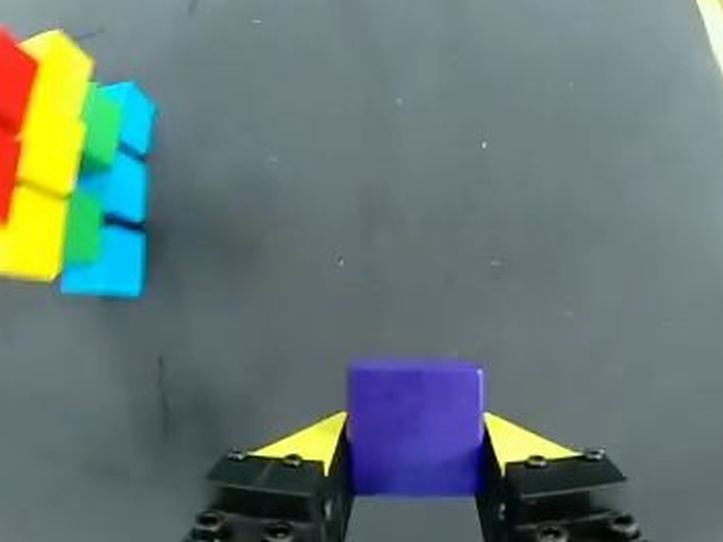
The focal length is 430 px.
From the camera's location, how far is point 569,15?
0.20 metres

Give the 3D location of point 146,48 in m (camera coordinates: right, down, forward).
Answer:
(-0.133, -0.131, 0.213)

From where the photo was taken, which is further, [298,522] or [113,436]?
[113,436]

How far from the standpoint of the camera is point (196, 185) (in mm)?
200

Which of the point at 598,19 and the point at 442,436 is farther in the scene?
the point at 598,19

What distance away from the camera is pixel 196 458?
0.613 ft

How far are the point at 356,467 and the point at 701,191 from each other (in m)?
0.22

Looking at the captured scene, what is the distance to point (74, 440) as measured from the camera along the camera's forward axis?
0.630 ft

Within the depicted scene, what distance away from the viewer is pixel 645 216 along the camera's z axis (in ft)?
0.59

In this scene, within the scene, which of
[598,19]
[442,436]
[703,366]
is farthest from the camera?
[598,19]

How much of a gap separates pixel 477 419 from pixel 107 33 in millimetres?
300

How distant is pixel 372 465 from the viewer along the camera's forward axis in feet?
0.33

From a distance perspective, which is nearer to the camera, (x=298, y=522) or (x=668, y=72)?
(x=298, y=522)

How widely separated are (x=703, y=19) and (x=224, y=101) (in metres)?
0.32

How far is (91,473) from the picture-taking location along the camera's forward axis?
189 mm

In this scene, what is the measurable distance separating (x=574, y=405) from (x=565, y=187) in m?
0.10

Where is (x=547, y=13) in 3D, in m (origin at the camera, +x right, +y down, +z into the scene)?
(0.102, -0.147, 0.197)

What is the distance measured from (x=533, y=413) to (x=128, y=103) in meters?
0.24

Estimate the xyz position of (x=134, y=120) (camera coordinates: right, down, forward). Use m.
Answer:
(-0.116, -0.073, 0.187)

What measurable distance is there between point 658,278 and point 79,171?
0.28 m

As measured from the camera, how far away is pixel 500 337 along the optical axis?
0.18m

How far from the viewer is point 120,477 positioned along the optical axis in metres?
0.19

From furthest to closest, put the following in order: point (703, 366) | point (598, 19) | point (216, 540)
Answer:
point (598, 19) > point (703, 366) > point (216, 540)
